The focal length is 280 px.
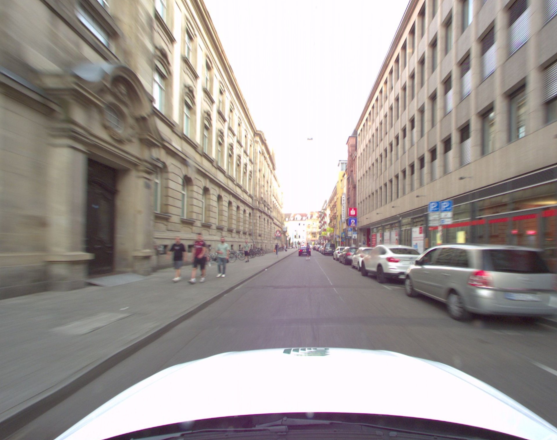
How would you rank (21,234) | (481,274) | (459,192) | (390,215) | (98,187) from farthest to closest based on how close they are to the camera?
(390,215) > (459,192) > (98,187) > (21,234) > (481,274)

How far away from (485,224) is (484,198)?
116 centimetres

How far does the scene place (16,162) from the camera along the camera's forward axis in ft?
24.1

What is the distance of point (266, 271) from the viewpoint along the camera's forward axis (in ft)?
57.2

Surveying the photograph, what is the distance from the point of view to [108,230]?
11000mm

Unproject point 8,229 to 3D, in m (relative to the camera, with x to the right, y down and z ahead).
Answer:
(-6.16, 0.25, 7.07)

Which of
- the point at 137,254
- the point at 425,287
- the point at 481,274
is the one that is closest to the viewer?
the point at 481,274

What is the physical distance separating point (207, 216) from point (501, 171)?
61.7ft

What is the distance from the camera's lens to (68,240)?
808cm

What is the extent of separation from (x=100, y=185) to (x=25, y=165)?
9.60 feet

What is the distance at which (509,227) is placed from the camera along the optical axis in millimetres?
12415

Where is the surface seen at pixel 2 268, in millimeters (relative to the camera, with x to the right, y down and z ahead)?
(-6147, 1110, 6845)

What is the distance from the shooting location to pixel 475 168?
12.5 m

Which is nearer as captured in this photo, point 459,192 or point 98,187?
point 98,187

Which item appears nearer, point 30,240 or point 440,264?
point 440,264

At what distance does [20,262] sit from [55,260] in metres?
0.70

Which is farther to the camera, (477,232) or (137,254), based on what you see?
(477,232)

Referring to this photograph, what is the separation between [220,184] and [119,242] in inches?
556

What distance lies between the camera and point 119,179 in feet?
37.3

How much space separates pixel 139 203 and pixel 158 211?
178 inches

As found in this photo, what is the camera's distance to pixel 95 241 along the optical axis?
33.6ft

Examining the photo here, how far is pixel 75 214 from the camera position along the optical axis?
834 centimetres

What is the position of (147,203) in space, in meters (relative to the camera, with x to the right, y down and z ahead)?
(-5.15, -0.58, 11.86)
